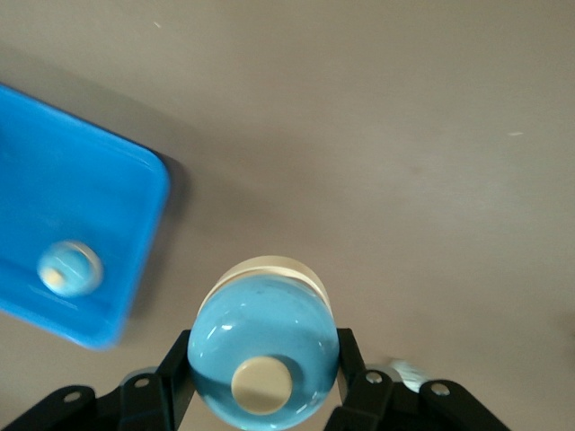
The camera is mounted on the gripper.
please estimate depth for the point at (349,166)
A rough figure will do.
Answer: 15 inches.
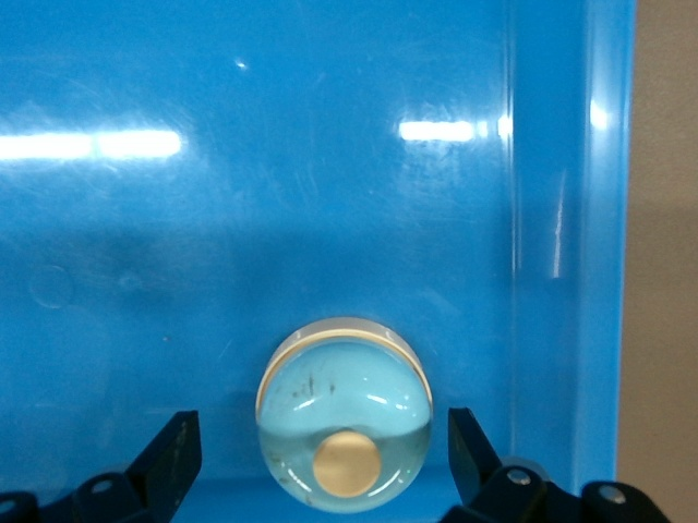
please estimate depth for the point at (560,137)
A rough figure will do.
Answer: 5 inches.
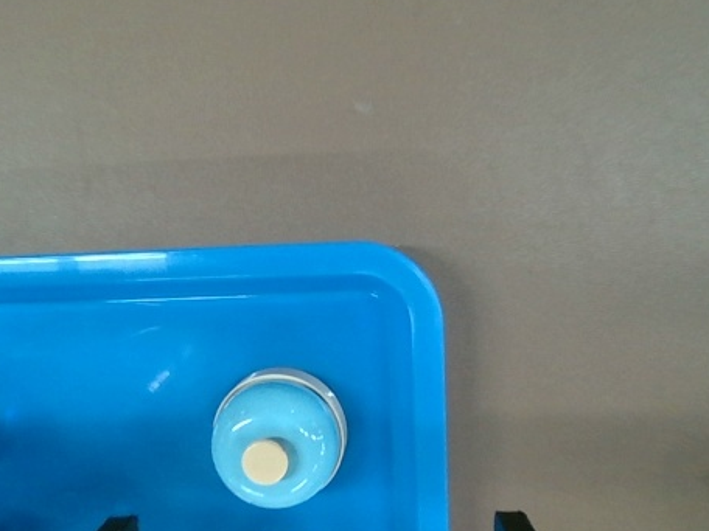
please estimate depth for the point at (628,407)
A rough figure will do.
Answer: 11 inches.
